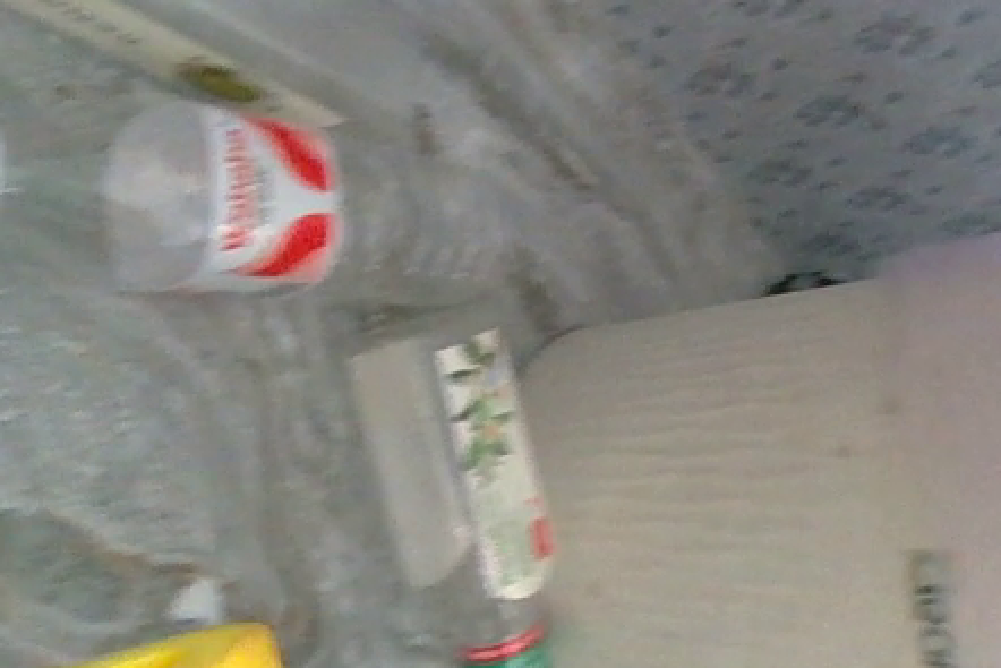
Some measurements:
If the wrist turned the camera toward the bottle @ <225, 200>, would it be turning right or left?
left

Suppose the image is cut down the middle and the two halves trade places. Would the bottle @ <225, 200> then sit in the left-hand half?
no

